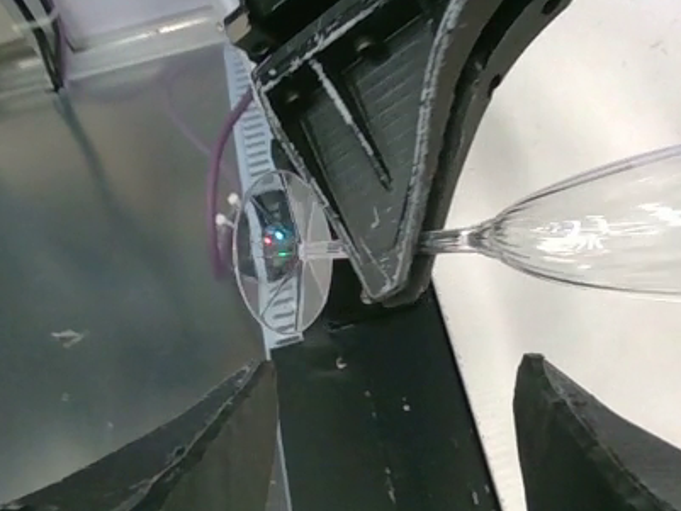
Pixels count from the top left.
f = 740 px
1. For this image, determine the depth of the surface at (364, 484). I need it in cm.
47.0 cm
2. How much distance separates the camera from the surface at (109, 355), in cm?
56.3 cm
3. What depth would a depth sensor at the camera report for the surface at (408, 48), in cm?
23.8 cm
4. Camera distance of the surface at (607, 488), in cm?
8.1 cm
